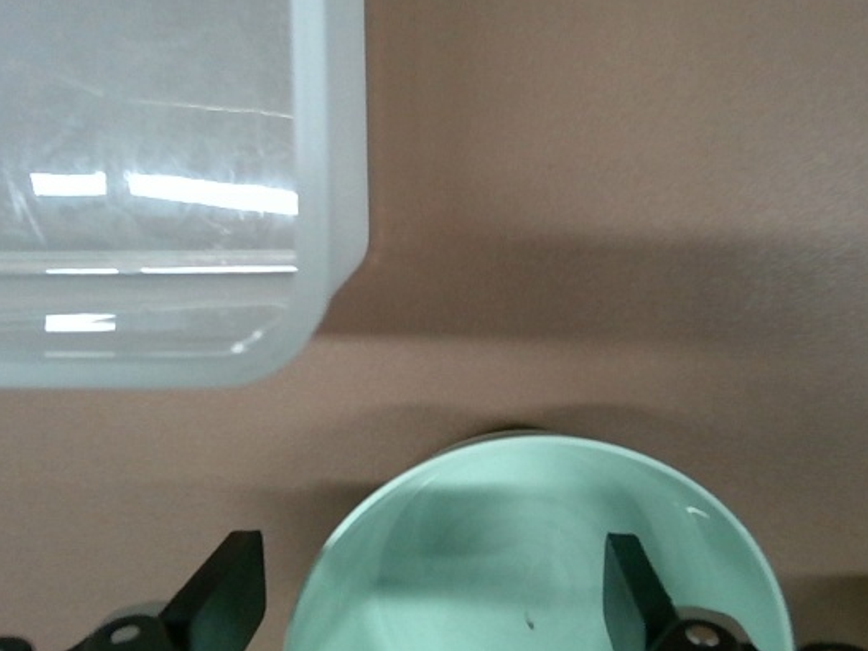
[request] Calculate the end-effector-frame translation, excluding approach, that aligns the gripper with the mint-green bowl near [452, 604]. Tell me briefly.
[reply] It needs 0.004 meters right and 0.019 meters down.
[request] How far forward of the tool tip is the mint-green bowl, along the tool axis? Tell me briefly.
[reply] 0.022 meters more.
